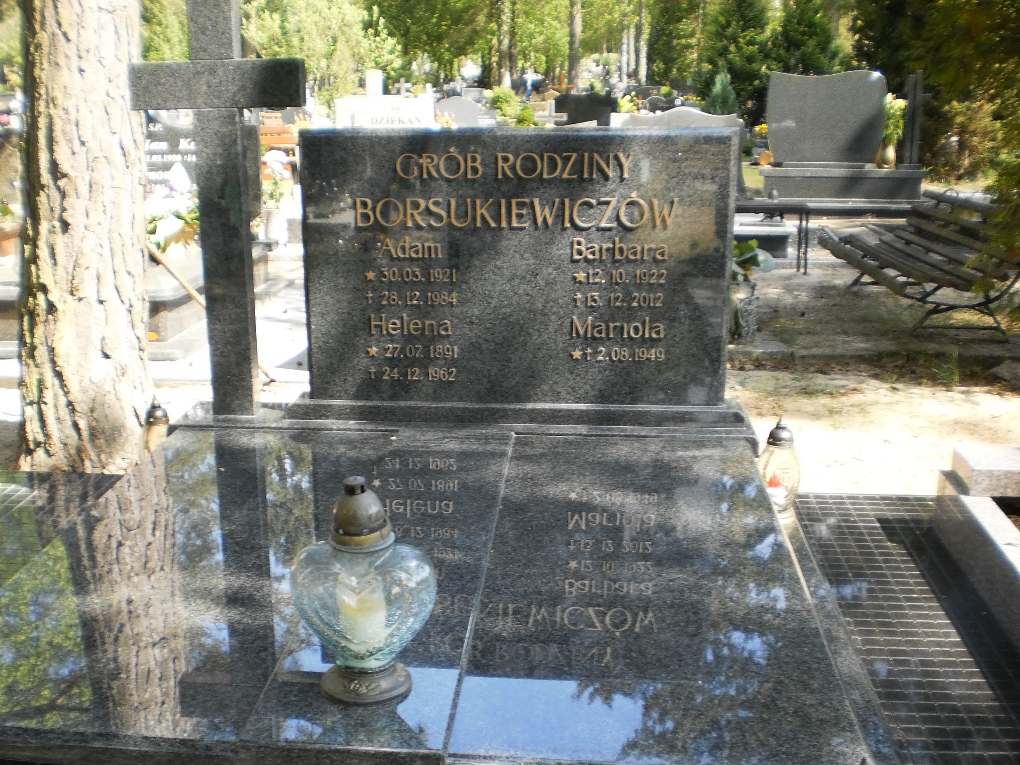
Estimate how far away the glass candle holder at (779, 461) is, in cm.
318.1
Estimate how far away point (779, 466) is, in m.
3.12
